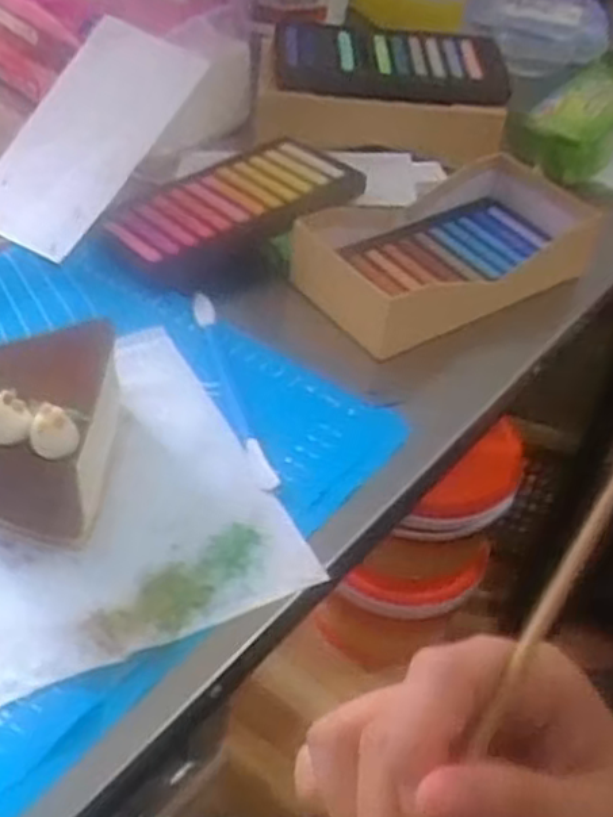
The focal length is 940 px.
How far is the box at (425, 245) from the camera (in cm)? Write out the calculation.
Endpoints: (307, 299), (595, 206)
Actual size ≈ 17.7 cm
Apparent size = sqrt((595 - 307)^2 + (299 - 206)^2) = 303 px
Depth = focal length * actual size / apparent size = 940 * 17.7 / 303 = 54.9 cm
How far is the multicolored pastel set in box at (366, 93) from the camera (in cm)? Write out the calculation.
Endpoints: (258, 74), (507, 109)
Actual size ≈ 17.1 cm
Apparent size = sqrt((507 - 258)^2 + (109 - 74)^2) = 251 px
Depth = focal length * actual size / apparent size = 940 * 17.1 / 251 = 64.0 cm
